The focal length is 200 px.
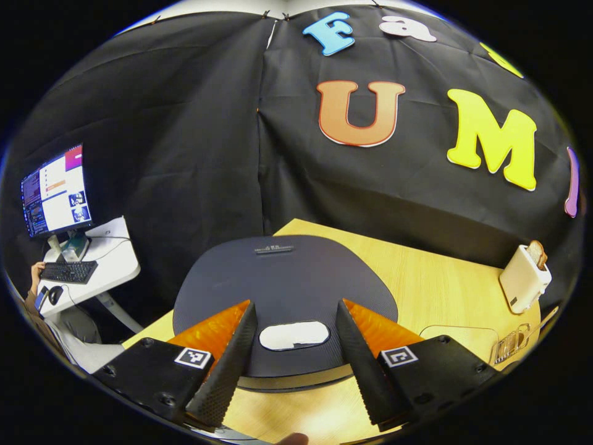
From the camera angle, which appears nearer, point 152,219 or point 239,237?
point 152,219

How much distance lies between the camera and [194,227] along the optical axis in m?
0.789

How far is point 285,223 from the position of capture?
864 mm

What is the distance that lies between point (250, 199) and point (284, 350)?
31.48 inches

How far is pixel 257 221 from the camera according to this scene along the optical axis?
919mm

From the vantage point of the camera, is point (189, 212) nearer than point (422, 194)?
No

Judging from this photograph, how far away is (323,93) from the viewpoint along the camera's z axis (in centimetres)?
56.0

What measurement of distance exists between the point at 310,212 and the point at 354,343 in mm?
698

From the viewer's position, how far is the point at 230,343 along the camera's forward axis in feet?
0.284

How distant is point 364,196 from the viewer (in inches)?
24.33

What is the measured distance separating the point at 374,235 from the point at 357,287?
52.8cm

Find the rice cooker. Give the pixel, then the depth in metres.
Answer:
[285, 278], 0.197 metres

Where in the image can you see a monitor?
[54,198]

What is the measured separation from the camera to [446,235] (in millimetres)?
495

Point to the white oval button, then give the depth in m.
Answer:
(294, 335), 0.129 m

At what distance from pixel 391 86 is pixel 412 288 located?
67.5 cm

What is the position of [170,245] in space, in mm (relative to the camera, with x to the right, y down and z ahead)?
(-580, 119, 763)

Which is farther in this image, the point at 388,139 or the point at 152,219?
the point at 152,219

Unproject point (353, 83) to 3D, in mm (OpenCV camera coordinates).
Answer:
(190, -541, 489)

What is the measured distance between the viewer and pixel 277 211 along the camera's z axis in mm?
866
